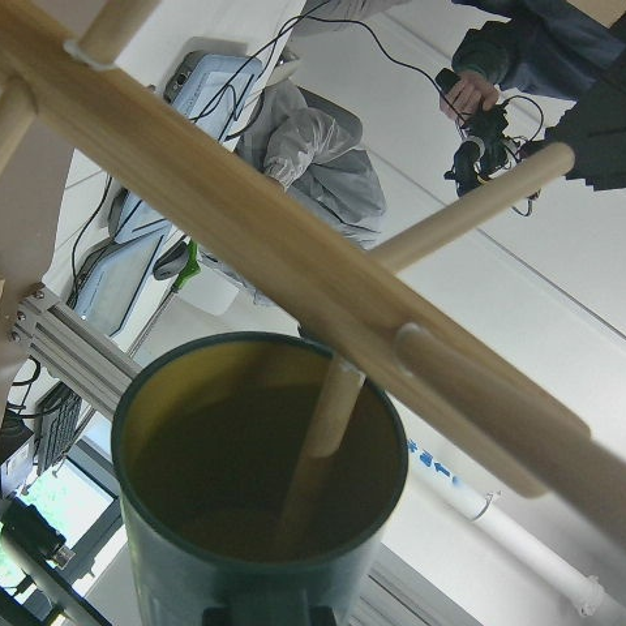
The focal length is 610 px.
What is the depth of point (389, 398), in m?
0.167
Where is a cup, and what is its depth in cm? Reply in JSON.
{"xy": [211, 420], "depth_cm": 19.8}
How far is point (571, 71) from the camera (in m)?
1.072
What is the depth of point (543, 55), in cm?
108.4
